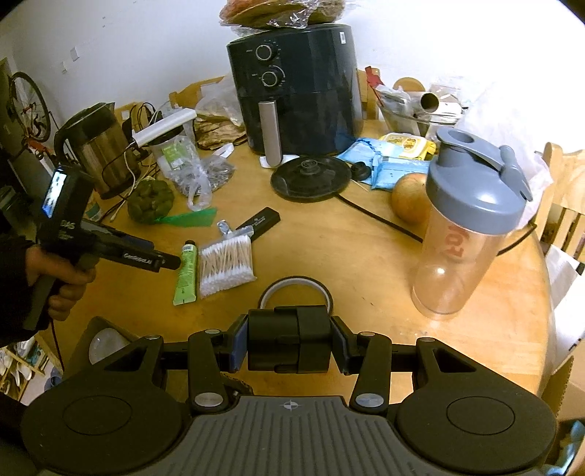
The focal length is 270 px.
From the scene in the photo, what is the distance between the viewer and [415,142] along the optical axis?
45.4cm

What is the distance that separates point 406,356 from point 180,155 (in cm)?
62.9

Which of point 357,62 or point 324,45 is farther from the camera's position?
point 357,62

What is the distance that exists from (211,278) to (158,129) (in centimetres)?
41.9

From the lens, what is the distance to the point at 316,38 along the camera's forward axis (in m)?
0.367

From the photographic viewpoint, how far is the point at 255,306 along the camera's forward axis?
33.8 centimetres

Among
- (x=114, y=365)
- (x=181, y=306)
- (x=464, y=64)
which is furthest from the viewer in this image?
(x=464, y=64)

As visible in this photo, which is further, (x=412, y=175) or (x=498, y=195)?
(x=412, y=175)

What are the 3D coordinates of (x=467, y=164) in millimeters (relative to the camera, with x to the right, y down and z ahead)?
(132, -67, 163)

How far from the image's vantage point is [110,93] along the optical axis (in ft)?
3.329

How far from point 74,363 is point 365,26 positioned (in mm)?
922

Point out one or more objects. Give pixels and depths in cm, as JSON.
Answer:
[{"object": "kettle", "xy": [97, 150], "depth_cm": 55.9}, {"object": "green tube", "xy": [187, 274], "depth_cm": 37.2}, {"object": "shaker bottle", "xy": [468, 223], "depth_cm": 16.8}, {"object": "cardboard box", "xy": [84, 351], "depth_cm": 24.7}, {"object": "black air fryer", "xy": [296, 91], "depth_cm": 44.2}, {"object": "onion", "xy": [410, 197], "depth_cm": 35.0}]

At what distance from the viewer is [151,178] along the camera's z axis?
2.078ft

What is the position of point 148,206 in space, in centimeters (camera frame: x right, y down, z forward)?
(-28.4, -9.9, 49.6)

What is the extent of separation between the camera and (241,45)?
1.320 ft

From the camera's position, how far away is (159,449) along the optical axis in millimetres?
37

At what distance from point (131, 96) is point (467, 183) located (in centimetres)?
142.0

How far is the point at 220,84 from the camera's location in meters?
0.733
